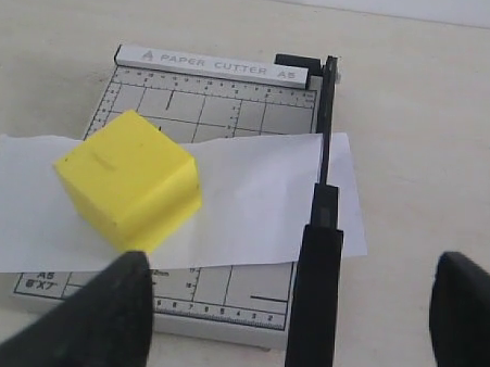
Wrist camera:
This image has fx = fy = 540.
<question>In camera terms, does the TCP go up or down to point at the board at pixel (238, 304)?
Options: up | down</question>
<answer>down</answer>
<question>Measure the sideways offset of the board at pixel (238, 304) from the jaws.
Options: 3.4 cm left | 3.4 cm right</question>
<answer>3.4 cm left</answer>
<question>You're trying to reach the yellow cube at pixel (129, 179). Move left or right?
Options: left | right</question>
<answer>left</answer>
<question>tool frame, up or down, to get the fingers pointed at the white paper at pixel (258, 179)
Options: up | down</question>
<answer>down</answer>
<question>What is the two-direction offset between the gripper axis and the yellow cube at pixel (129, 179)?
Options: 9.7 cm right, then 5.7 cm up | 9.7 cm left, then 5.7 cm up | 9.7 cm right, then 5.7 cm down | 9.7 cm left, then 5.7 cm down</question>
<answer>9.7 cm left, then 5.7 cm down</answer>
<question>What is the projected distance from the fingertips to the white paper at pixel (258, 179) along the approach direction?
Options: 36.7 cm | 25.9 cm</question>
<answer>25.9 cm</answer>
